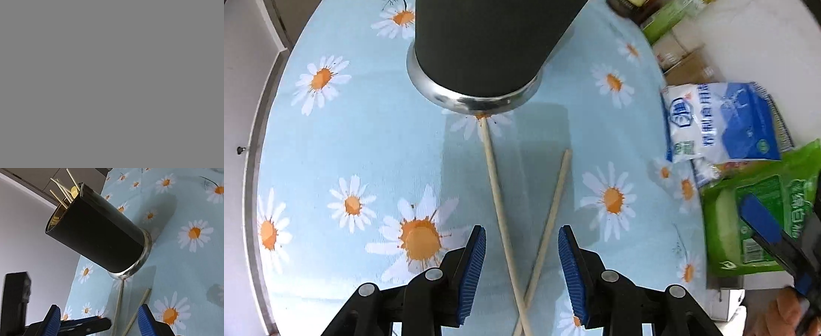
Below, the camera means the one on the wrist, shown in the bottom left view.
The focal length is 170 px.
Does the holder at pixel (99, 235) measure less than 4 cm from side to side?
no
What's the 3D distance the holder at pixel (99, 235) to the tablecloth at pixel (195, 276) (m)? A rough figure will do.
0.15 m
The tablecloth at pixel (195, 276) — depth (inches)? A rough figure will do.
8 in
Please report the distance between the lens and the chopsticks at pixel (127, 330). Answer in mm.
251 mm
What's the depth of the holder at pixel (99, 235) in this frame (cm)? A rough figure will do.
26 cm
